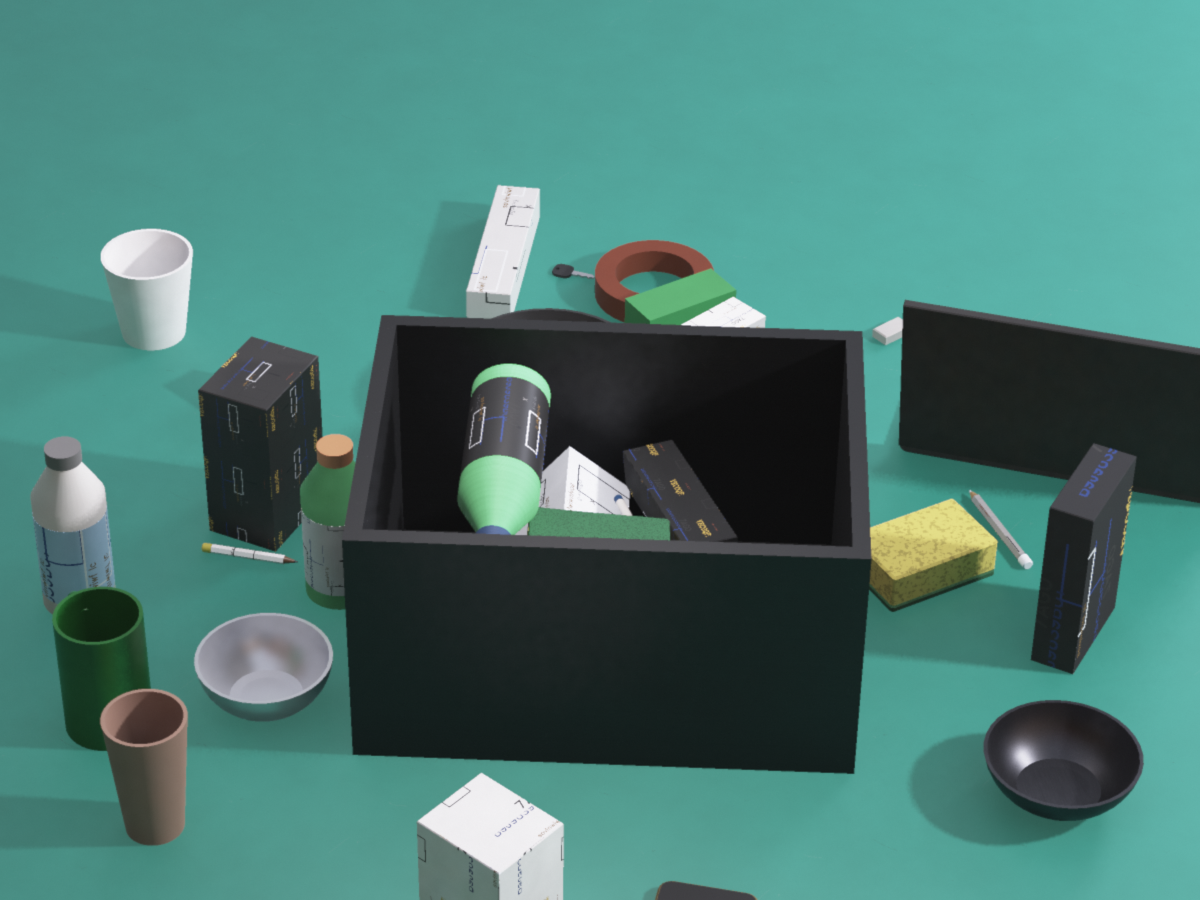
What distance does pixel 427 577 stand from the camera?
2383 millimetres

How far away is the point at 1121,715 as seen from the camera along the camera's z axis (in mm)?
2545

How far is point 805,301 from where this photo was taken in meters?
3.015

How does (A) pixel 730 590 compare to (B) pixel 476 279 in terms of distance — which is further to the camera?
(B) pixel 476 279

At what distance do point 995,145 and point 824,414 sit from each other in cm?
71.8

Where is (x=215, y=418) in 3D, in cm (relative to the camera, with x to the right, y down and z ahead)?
(-32.5, -2.7, 264.1)

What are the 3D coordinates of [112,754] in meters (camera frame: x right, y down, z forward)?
(-0.368, 0.230, 2.358)

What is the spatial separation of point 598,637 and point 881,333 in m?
0.657

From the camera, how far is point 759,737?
8.093 ft

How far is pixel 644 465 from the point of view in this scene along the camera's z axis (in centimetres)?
260.0

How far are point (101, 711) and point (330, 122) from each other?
97.5cm

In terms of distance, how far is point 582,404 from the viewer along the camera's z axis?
2633 mm

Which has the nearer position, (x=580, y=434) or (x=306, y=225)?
(x=580, y=434)

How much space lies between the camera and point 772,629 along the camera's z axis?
239.9 cm

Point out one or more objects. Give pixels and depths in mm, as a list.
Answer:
- cup (148, 762): 2350 mm
- bowl (1062, 759): 2495 mm

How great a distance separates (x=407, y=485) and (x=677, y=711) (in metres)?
0.373

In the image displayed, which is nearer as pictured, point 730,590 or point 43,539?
point 730,590

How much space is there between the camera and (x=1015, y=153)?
10.616 feet
